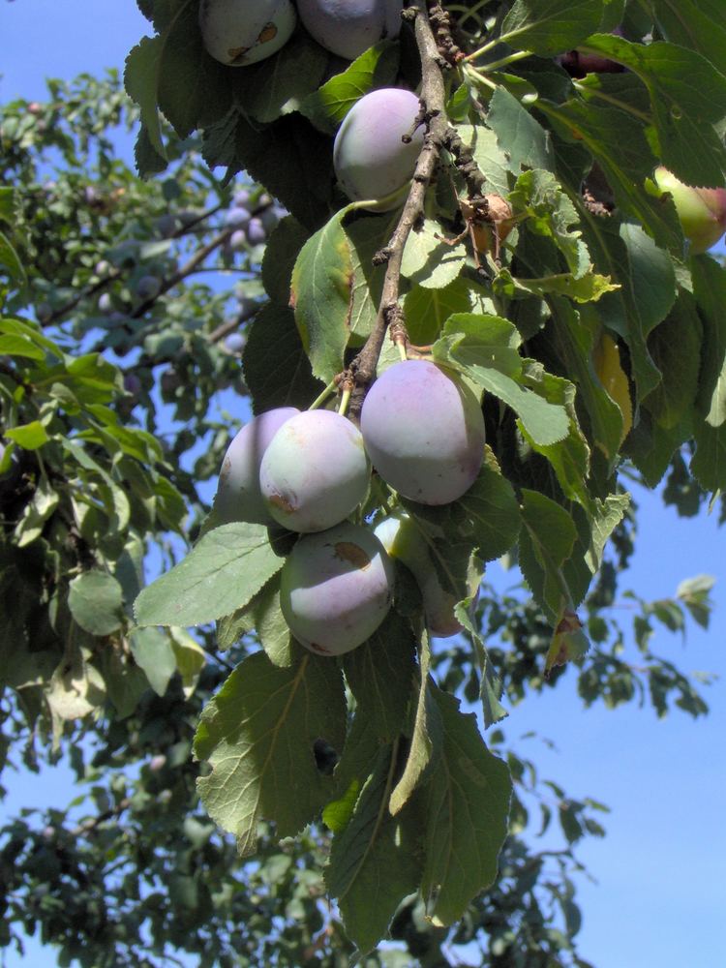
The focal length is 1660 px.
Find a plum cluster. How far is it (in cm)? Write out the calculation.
Pixel: (337, 485)
Opposite edges: (287, 621), (433, 363)
Size in pixels = sqrt((433 - 287)^2 + (621 - 363)^2) = 296 px
Actual size: about 9.2 cm
Distance = focal length * actual size / size in pixels = 1660 * 9.2 / 296 = 51.6 cm
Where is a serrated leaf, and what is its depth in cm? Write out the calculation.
Pixel: (462, 815)
Opposite edges: (456, 920), (458, 701)
Size in pixels = sqrt((458 - 456)^2 + (920 - 701)^2) = 219 px
Actual size: about 7.2 cm
Distance = focal length * actual size / size in pixels = 1660 * 7.2 / 219 = 54.6 cm
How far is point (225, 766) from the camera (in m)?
0.550
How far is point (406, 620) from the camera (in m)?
0.550
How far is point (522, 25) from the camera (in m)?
0.612
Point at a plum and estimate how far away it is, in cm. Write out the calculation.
Pixel: (423, 432)
Opposite edges: (396, 363), (450, 500)
Size in pixels = sqrt((450 - 396)^2 + (500 - 363)^2) = 147 px
Actual size: about 4.5 cm
Distance = focal length * actual size / size in pixels = 1660 * 4.5 / 147 = 50.8 cm
